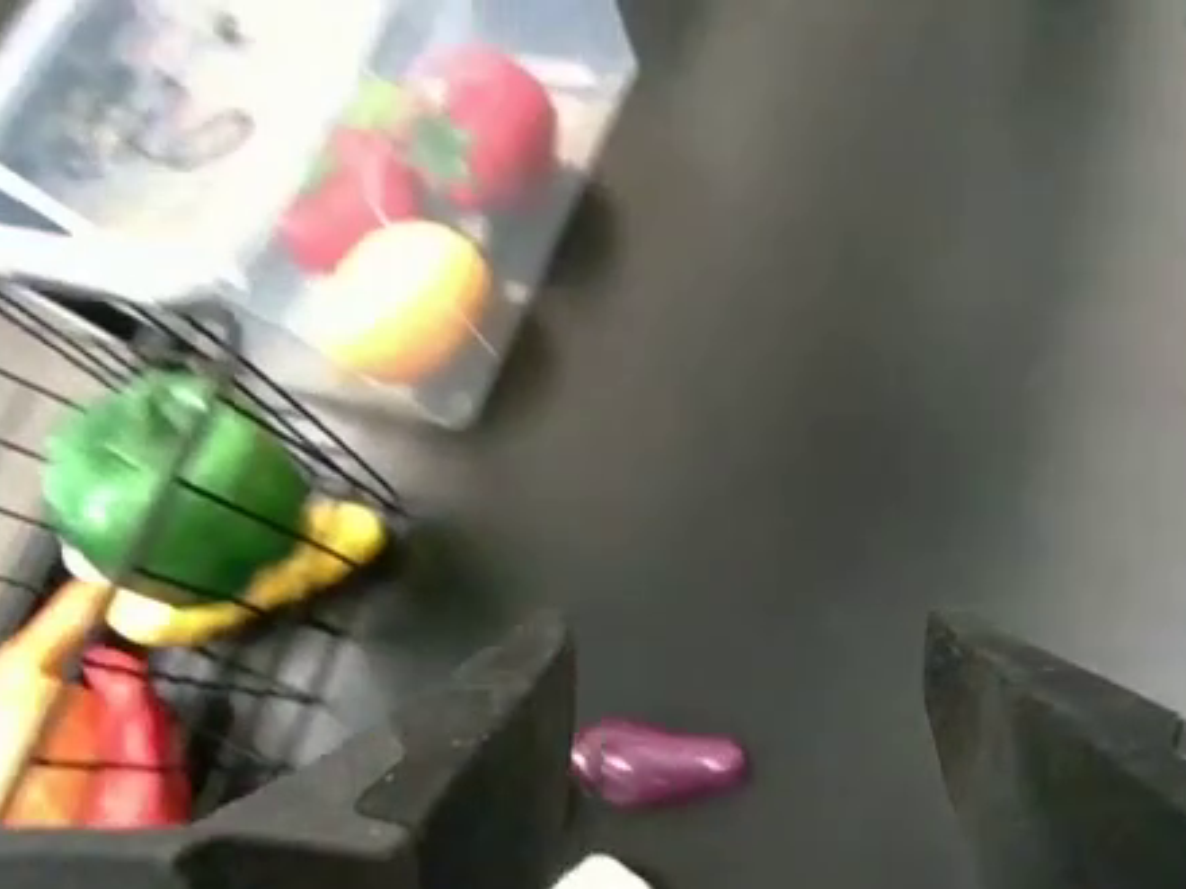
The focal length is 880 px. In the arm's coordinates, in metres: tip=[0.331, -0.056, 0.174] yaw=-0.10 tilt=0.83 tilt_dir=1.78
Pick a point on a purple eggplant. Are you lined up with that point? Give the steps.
Purple eggplant: at (645, 766)
Spot straight below the gripper: (895, 789)
Offset right in the image ~ -0.076 m
Offset up in the image ~ 0.007 m
Image right, in the arm's axes = (cos(yaw), sin(yaw)) = (cos(-0.10), sin(-0.10)) = (0.995, -0.100)
Image up, in the arm's axes = (-sin(yaw), cos(yaw)) = (0.100, 0.995)
Move = offset right * image right + offset up * image up = -0.076 * (0.995, -0.100) + 0.007 * (0.100, 0.995) = (-0.075, 0.015) m
New position = tip + move = (0.331, -0.056) + (-0.075, 0.015) = (0.256, -0.041) m
Distance to move = sqrt((-0.075)**2 + 0.015**2) = 0.076 m
Lined up (within 0.02 m)? 0.076 >= 0.02, so no
